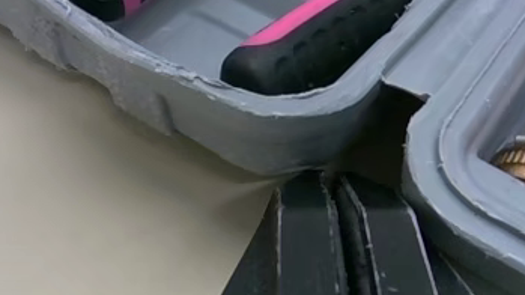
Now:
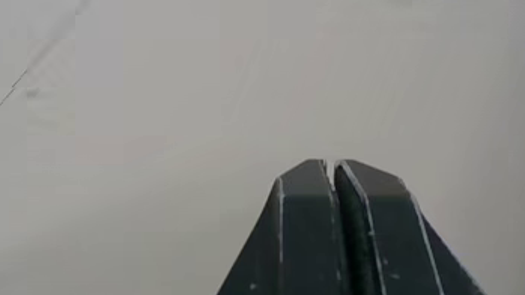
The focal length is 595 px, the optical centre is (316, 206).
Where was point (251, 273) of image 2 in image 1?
on the gripper
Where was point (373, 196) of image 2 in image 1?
on the gripper
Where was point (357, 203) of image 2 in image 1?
on the gripper
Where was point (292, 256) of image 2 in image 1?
on the gripper
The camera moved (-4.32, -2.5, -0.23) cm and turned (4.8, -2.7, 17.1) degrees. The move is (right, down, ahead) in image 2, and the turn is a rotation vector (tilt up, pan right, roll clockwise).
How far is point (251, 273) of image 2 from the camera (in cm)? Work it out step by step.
Same point in image 1: it moves with the camera, so can't triangulate
Estimated depth ~ 6.7 cm
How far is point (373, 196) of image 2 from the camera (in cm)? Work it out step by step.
Same point in image 1: it moves with the camera, so can't triangulate
Estimated depth ~ 7.4 cm
